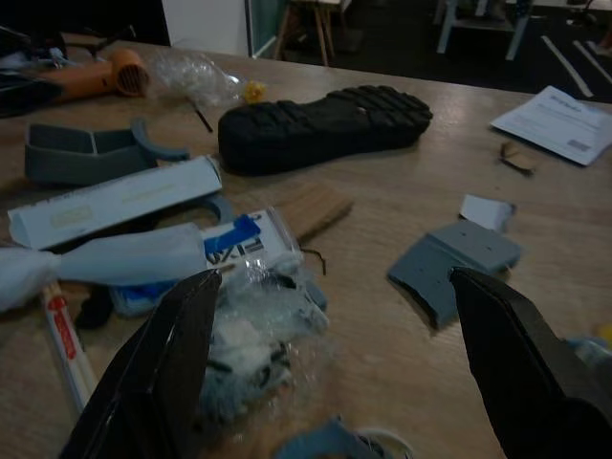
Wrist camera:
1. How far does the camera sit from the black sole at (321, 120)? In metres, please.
About 0.317 m.
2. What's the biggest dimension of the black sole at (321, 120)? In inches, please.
About 7.5 in.
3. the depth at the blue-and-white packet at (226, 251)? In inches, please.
About 8.9 in.
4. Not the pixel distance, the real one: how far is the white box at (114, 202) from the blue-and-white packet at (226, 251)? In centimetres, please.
About 9.1 cm.
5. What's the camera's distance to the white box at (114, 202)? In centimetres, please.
About 25.5 cm.
